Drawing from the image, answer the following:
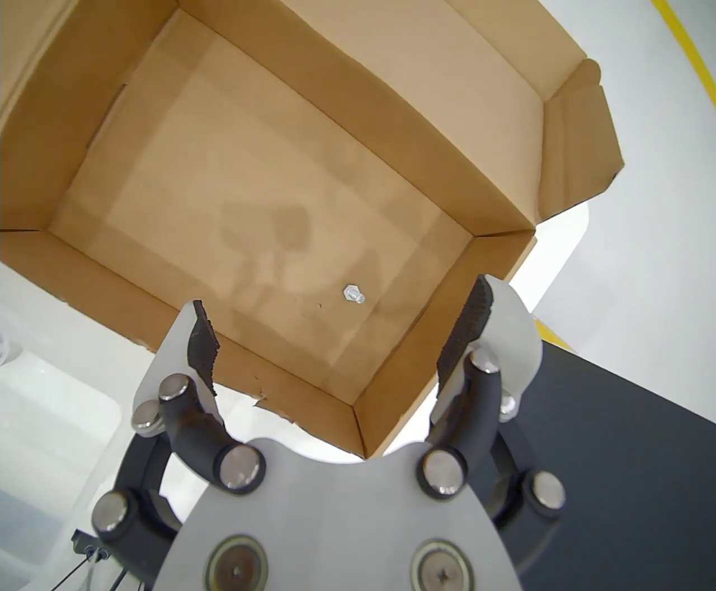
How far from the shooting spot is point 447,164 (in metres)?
0.186

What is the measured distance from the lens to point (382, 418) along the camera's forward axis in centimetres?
21.5

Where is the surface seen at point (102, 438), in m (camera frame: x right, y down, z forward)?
(-0.225, 0.143, 0.244)

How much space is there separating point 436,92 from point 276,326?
21.9 cm

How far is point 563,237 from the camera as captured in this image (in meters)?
0.267

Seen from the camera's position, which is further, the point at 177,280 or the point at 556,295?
the point at 556,295

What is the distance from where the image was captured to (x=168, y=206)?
0.213 meters

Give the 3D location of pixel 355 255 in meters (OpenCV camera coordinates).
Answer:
(0.011, -0.028, 0.238)

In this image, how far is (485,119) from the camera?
0.639 ft

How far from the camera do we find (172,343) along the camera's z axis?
95 mm

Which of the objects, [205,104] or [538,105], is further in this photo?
[538,105]

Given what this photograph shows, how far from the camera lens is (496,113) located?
20.7 cm

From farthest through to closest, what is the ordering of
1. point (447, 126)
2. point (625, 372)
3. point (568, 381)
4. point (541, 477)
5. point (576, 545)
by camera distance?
point (625, 372) > point (568, 381) > point (576, 545) > point (447, 126) > point (541, 477)

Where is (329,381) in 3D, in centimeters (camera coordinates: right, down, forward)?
(-1.2, 9.0, 25.5)

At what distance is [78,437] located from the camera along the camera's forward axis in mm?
240

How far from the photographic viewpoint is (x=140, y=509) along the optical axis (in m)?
0.060

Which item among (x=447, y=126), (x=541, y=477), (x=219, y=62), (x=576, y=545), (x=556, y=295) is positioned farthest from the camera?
(x=556, y=295)

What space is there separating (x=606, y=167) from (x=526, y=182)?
0.051m

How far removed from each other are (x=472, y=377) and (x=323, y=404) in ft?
0.607

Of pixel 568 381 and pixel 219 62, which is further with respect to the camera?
pixel 568 381

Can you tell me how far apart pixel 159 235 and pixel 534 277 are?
355 millimetres

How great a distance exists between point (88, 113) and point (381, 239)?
0.776 feet

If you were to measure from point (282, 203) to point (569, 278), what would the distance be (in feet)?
4.498
